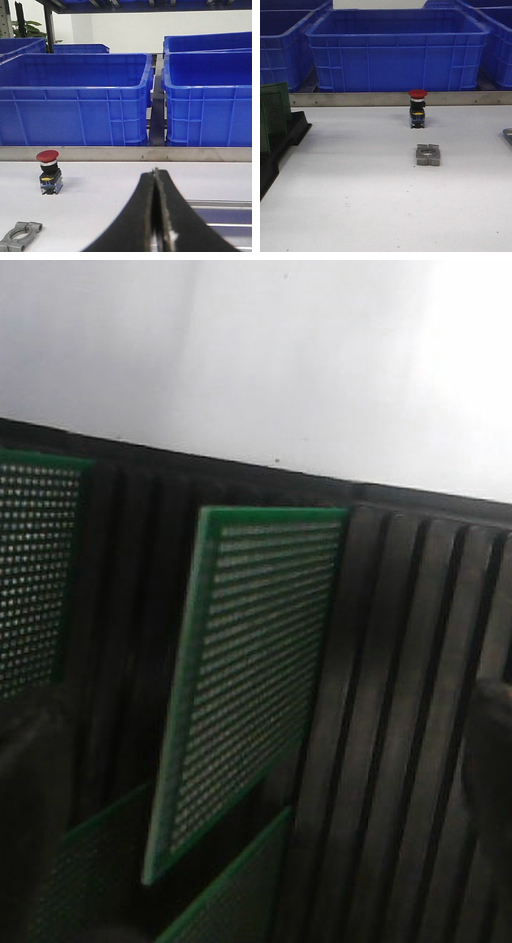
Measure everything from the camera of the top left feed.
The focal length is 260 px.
fingertip-to-tray @ x=240, y=223 displacement (centimetres; positive means right and down and forward): [13.2, 21.4, 21.7]
